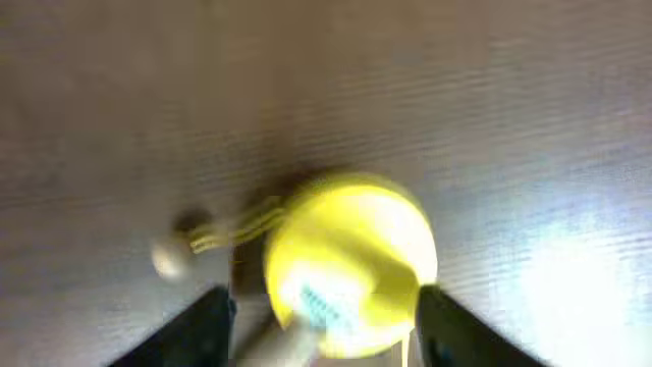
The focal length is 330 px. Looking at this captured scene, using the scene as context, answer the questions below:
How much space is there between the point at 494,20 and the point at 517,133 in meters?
0.034

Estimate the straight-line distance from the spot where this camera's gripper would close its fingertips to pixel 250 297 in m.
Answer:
0.025

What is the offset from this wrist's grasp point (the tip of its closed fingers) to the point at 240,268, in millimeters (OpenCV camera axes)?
(-26, -8, 7)

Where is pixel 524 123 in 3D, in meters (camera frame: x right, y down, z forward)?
(0.061, -0.019, 0.102)

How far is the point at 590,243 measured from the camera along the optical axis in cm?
10.9

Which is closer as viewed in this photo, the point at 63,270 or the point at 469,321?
the point at 469,321

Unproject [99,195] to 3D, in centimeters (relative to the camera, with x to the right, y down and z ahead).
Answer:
(-6.7, 0.3, 9.6)

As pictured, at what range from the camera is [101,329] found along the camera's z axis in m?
0.102

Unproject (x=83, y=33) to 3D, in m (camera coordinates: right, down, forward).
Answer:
(-0.067, -0.042, 0.090)

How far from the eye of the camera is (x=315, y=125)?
3.84 inches

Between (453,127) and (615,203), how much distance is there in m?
0.062

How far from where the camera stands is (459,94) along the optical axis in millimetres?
99

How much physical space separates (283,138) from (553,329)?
112mm

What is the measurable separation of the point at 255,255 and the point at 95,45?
0.245ft

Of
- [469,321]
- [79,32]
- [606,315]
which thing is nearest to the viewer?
[469,321]

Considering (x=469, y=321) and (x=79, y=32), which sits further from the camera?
(x=79, y=32)

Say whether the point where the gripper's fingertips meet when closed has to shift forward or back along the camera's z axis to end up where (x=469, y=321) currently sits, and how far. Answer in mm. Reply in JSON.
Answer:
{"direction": "back", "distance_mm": 26}

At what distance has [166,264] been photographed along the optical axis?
0.329 feet

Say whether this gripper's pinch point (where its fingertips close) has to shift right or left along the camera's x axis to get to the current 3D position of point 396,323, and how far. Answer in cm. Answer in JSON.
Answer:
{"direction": "right", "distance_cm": 2.0}

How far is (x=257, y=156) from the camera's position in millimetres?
98

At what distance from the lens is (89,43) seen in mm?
91

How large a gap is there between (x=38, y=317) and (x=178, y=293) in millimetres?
43

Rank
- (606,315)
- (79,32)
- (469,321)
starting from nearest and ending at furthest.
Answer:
(469,321) → (79,32) → (606,315)

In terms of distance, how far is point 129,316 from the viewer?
0.336ft

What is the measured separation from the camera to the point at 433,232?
0.344 ft

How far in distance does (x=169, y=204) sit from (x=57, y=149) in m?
0.035

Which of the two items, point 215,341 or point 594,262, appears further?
point 594,262
